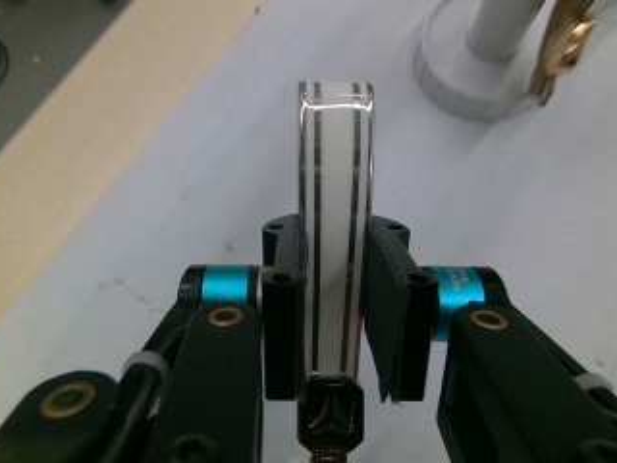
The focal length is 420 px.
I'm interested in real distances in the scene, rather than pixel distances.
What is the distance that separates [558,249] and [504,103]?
6.1 centimetres

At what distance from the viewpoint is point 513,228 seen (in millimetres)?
167

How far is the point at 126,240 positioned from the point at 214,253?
0.139ft

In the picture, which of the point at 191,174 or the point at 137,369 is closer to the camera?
the point at 137,369

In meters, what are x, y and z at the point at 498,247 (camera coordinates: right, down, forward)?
(0.074, 0.006, 0.166)

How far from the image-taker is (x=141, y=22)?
0.774 ft

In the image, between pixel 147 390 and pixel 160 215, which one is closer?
pixel 147 390

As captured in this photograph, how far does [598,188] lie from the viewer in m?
0.167

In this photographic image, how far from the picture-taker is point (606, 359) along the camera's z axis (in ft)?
0.499

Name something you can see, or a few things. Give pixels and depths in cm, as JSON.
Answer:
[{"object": "white stand", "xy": [452, 81], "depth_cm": 17.1}, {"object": "thin silvery strap", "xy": [334, 193], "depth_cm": 8.5}, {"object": "gold clip", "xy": [562, 49], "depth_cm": 13.3}]

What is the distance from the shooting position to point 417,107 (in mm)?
184

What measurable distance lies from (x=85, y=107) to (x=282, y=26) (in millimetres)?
117

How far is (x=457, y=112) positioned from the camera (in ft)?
0.585

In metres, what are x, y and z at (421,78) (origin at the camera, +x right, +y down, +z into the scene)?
(0.049, -0.066, 0.183)

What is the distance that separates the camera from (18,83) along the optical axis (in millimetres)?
994

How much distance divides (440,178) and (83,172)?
0.583 ft

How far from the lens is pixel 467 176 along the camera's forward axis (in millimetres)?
174

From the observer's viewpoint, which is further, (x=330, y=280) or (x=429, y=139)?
(x=429, y=139)
